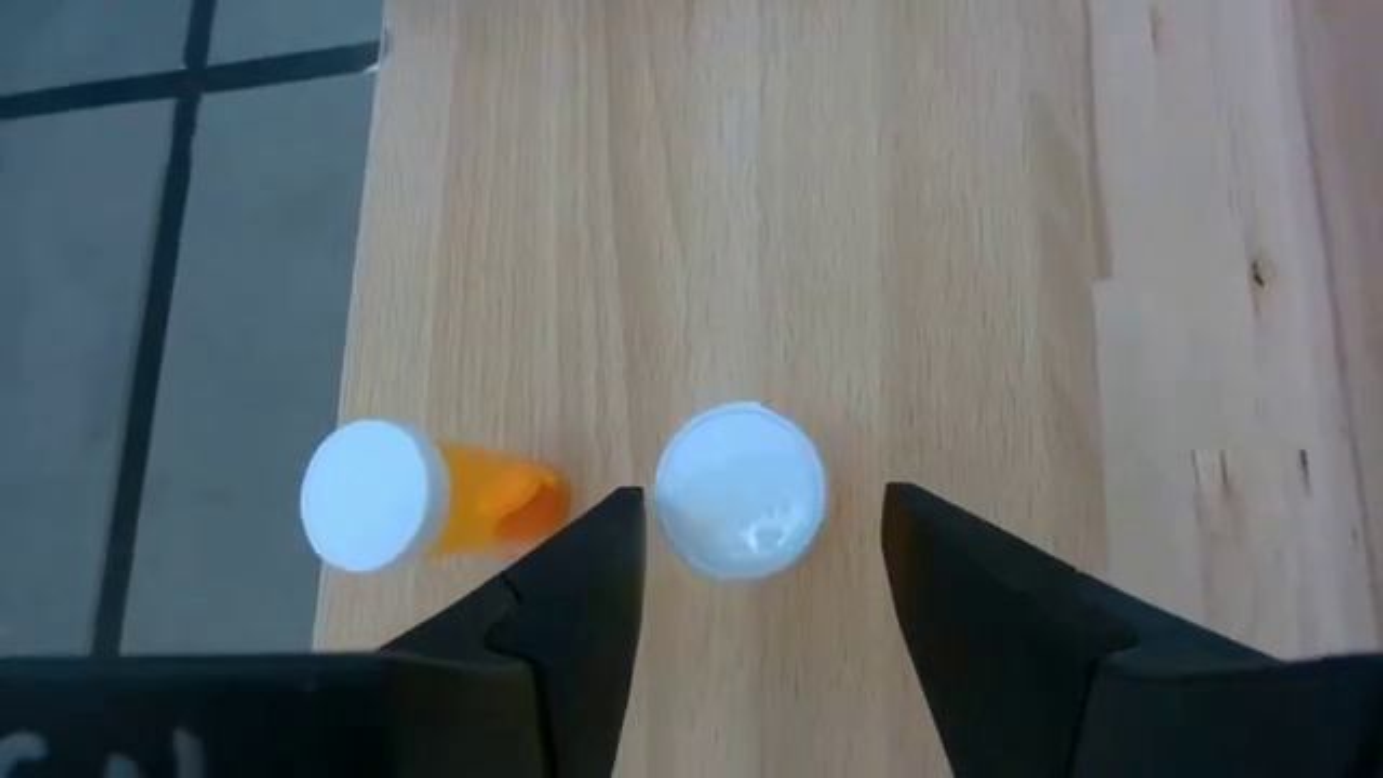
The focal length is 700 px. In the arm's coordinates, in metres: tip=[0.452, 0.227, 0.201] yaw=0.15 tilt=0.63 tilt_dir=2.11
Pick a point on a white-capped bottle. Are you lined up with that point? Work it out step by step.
White-capped bottle: at (740, 495)
Going straight down, the gripper lands at: (763, 517)
Error right in the image: about -0.002 m
Error up in the image: about 0.002 m
Image right, in the arm's axes = (cos(yaw), sin(yaw)) = (cos(0.15), sin(0.15)) = (0.989, 0.149)
Image up, in the arm's axes = (-sin(yaw), cos(yaw)) = (-0.149, 0.989)
Move = error right * image right + error up * image up = -0.002 * (0.989, 0.149) + 0.002 * (-0.149, 0.989) = (-0.002, 0.002) m
New position = tip + move = (0.452, 0.227) + (-0.002, 0.002) = (0.450, 0.229) m
Distance to move = sqrt((-0.002)^2 + 0.002^2) = 0.003 m
Lined up (within 0.02 m)? 0.003 < 0.02, so yes
